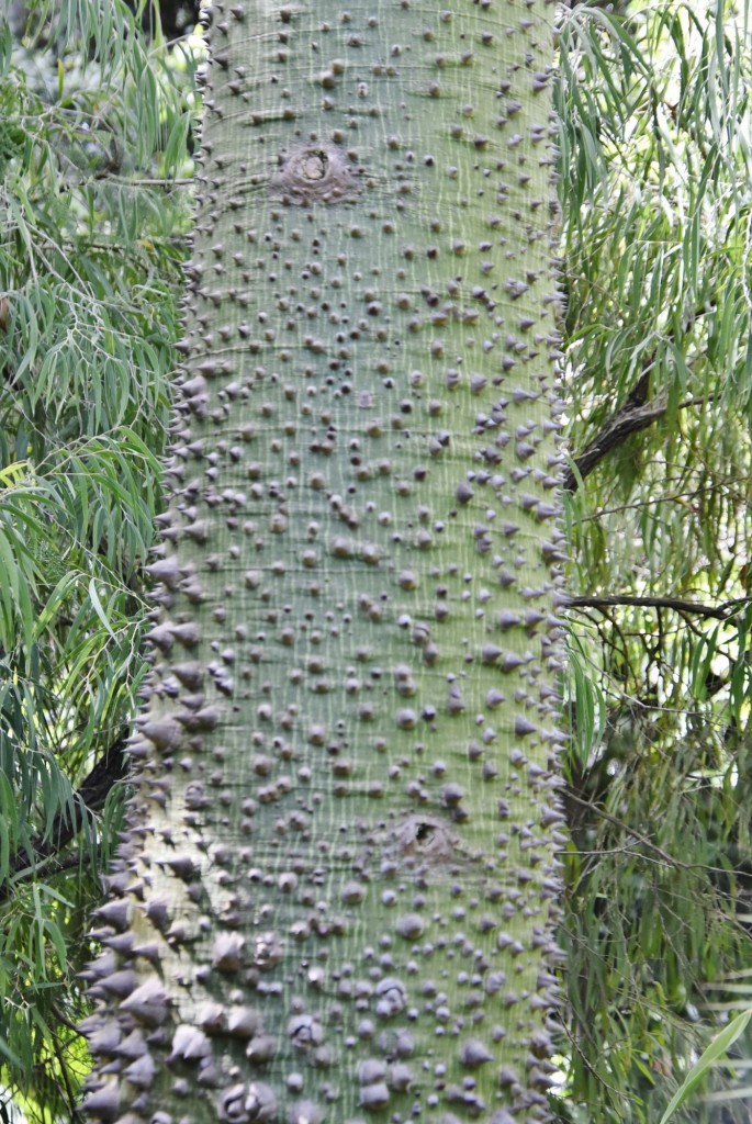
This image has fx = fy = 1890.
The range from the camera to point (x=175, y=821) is 2.21 m.
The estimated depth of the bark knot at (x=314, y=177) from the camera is 2.30 m.
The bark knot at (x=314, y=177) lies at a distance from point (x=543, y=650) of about 0.64 m.
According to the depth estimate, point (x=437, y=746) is 2.20 m from the camera.
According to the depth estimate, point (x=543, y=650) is 2.31 m from the camera.
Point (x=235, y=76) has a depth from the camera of 2.37 m.
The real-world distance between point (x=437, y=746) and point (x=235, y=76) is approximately 0.88 m.
